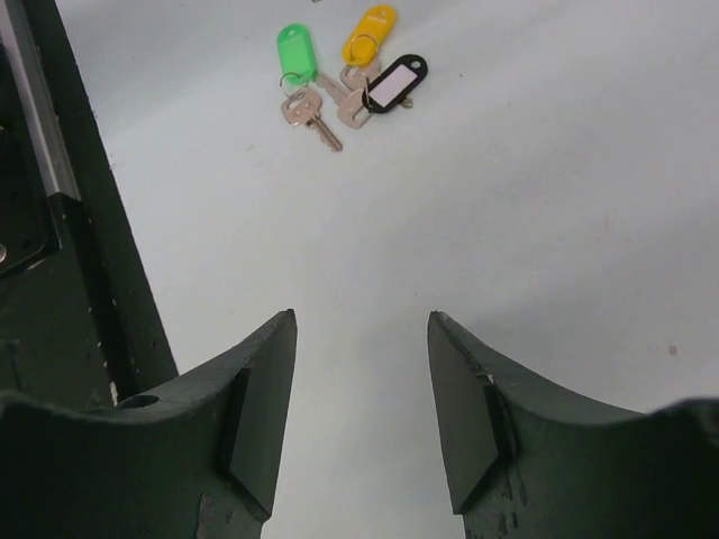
Decreasing the gripper's distance from the small key seen at x=300, y=109 requires a lateral move to the left.
Increasing the gripper's distance from the green key seen at x=298, y=62 requires a lateral move to the right.
